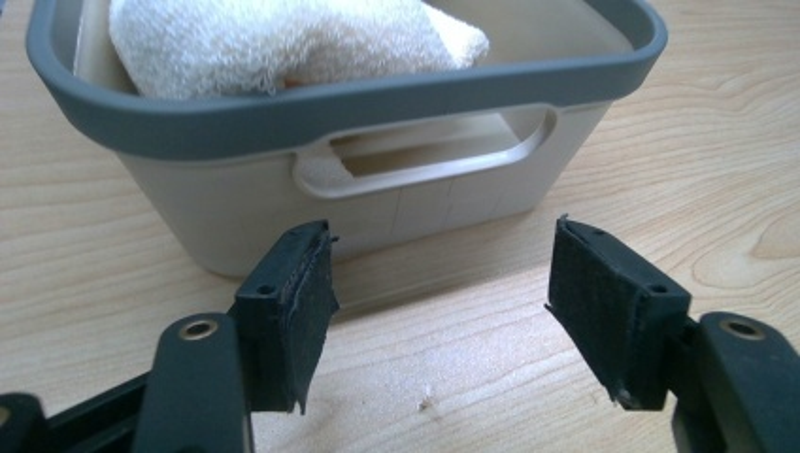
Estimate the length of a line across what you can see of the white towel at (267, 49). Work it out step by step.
True size: about 13.7 cm
Opposite edges: (117, 49), (487, 49)
Apparent size = 487 - 117 = 370 px
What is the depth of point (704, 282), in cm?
19.3
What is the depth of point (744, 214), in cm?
22.4
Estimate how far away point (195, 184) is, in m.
0.111
